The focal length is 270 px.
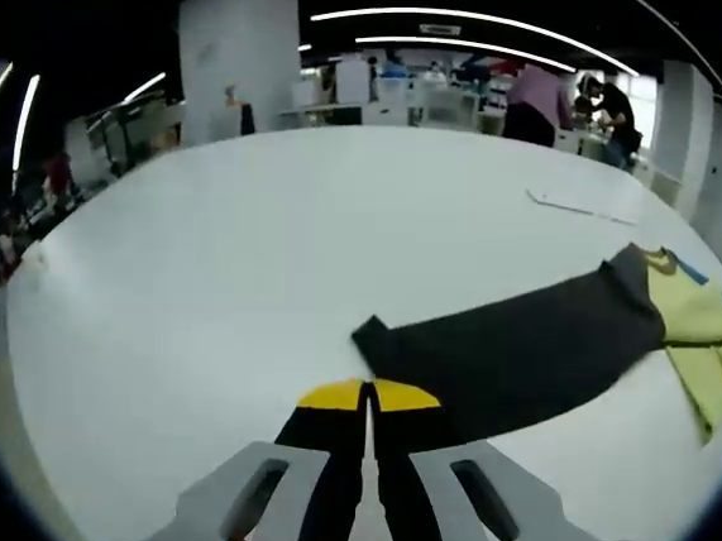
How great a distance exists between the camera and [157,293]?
235 millimetres

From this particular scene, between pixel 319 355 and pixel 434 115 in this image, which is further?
pixel 434 115

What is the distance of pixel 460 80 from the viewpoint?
4400 millimetres

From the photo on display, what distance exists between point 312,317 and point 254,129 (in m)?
2.552

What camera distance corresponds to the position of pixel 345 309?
0.212m

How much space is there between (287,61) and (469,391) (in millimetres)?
3311

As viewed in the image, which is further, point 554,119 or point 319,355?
point 554,119

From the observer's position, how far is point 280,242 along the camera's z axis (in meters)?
0.295

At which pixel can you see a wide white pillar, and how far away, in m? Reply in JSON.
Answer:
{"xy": [238, 52], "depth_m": 1.673}

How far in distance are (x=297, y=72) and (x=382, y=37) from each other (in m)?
3.472

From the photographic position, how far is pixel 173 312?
21.4 cm

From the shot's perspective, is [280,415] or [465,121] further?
[465,121]

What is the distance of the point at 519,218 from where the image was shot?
32.0 cm

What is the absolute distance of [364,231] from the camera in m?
0.301

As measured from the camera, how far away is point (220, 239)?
1.018 feet

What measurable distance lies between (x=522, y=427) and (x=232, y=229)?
375 mm

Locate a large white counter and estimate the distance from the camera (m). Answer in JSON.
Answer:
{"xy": [267, 261], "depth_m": 0.269}

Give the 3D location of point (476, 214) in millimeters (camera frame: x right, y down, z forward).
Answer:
(152, -74, 327)

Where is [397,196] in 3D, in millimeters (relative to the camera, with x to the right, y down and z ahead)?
(53, -106, 374)
